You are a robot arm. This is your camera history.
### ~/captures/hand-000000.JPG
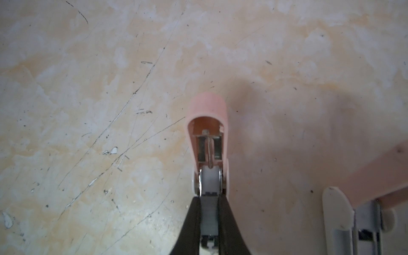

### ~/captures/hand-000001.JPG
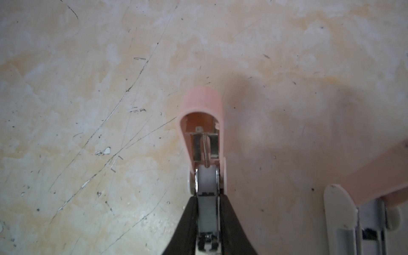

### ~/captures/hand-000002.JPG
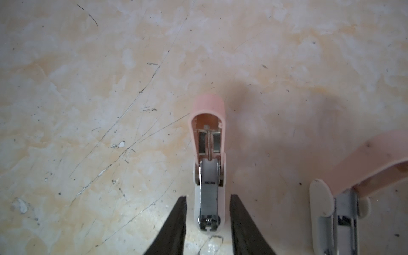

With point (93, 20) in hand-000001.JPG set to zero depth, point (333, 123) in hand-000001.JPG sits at -1.5 in.
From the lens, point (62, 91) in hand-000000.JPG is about 6.1 in away.
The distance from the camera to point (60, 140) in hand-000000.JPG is 5.7 in.
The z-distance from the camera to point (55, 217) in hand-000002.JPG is 5.7 in.
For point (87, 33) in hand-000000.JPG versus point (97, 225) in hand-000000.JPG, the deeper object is point (87, 33) in hand-000000.JPG.
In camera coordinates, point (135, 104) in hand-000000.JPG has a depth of 5.7 in.
